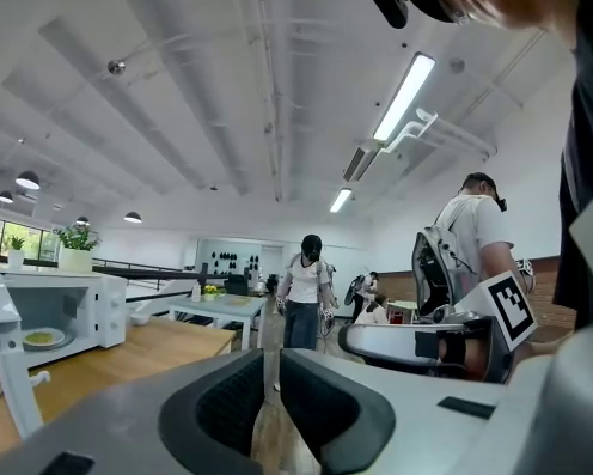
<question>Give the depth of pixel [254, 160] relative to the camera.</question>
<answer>386.3 cm</answer>
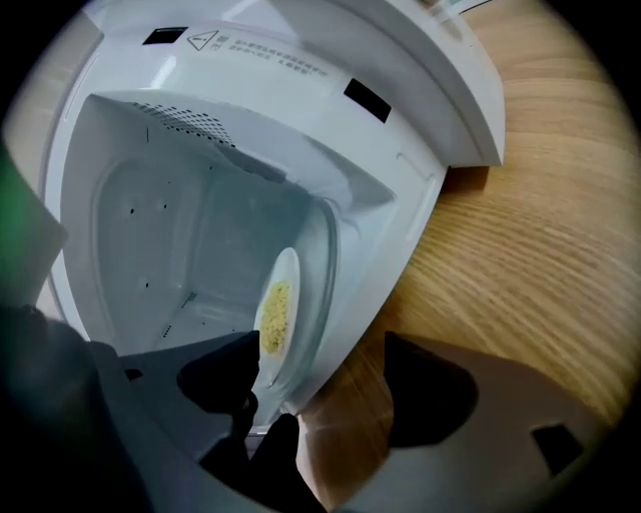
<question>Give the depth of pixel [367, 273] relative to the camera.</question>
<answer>7.6 cm</answer>
